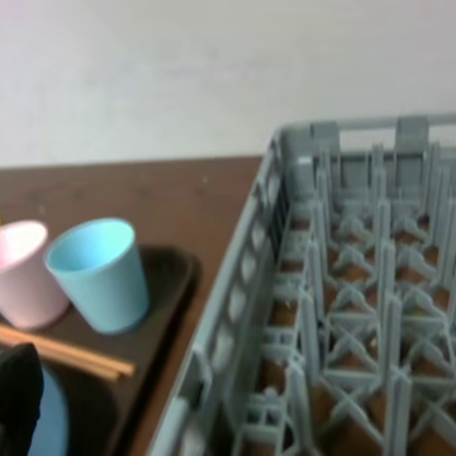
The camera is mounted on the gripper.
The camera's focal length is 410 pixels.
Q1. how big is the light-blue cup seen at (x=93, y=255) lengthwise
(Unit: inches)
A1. About 4.1 inches

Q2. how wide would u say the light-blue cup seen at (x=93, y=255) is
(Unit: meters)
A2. About 0.067 meters

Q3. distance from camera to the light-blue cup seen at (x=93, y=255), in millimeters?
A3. About 382 millimeters

